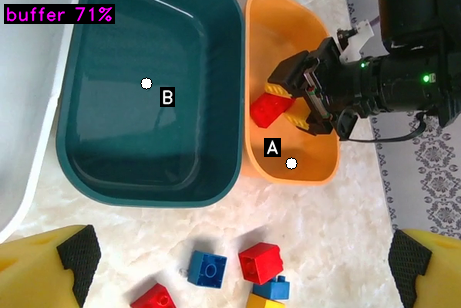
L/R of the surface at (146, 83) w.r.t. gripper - Left.
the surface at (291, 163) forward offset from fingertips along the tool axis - 12.2 in.
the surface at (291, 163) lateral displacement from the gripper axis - Right by 2.8 in.
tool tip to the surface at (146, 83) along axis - 9.7 in.
